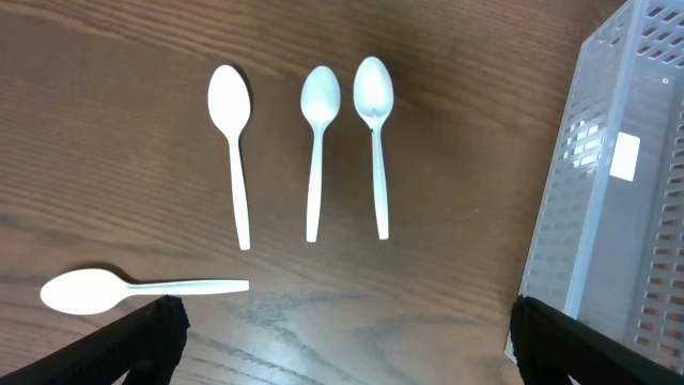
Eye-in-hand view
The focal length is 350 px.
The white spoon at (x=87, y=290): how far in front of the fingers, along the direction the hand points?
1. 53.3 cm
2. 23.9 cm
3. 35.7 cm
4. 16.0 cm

4.

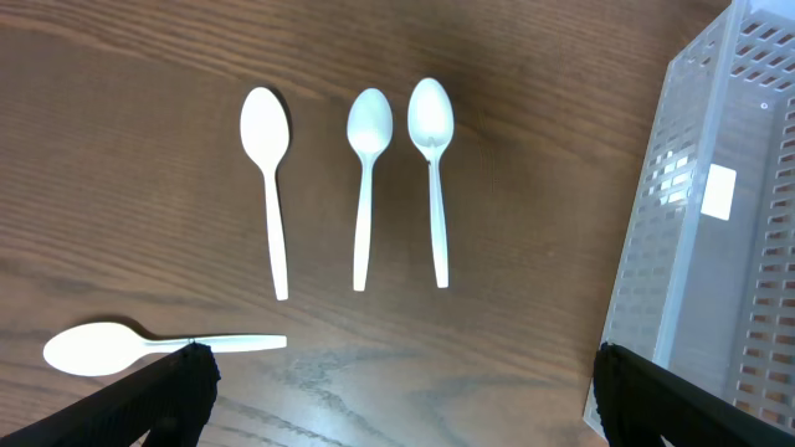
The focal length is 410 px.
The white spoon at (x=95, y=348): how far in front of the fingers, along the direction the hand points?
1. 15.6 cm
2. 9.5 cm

1.

